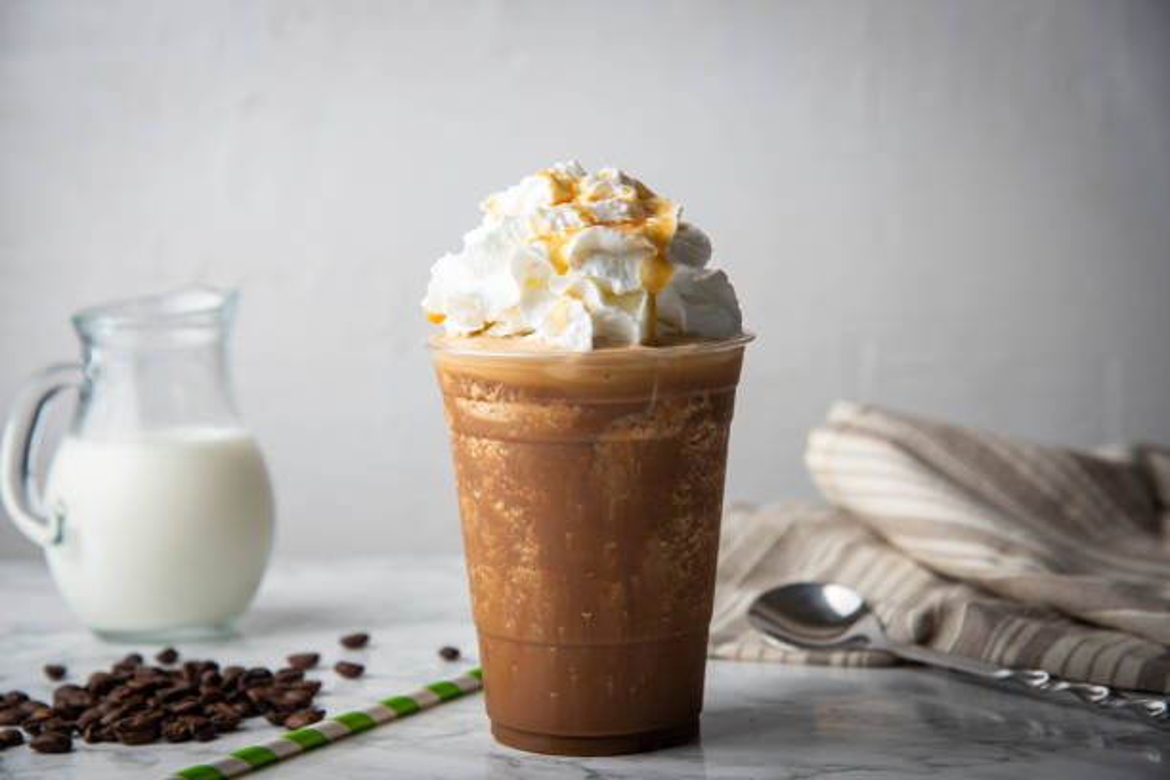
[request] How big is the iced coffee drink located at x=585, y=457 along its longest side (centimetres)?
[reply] 18.1 cm.
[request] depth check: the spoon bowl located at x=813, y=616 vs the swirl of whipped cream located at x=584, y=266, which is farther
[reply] The spoon bowl.
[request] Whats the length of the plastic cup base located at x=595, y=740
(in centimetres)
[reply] 6.4 cm.
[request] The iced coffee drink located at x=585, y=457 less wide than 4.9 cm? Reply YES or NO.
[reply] NO.
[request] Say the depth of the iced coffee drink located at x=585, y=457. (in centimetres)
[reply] 60.8 cm.
